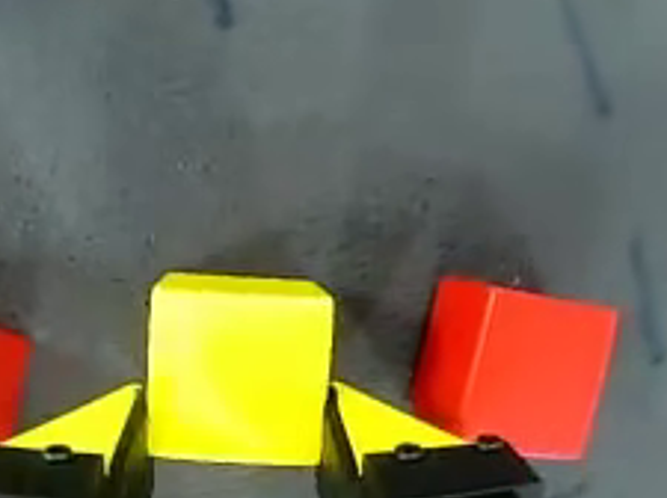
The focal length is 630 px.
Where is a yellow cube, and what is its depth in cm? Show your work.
Pixel: (241, 342)
Opposite edges: (150, 365), (327, 375)
Size in pixels = sqrt((327 - 150)^2 + (375 - 365)^2) = 177 px
Real size ≈ 2.9 cm
Depth = focal length * real size / size in pixels = 630 * 2.9 / 177 = 10.3 cm
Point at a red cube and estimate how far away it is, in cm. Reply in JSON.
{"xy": [511, 366], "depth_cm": 9.8}
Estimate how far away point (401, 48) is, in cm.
13.4
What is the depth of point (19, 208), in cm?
12.8
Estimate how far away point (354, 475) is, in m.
0.074
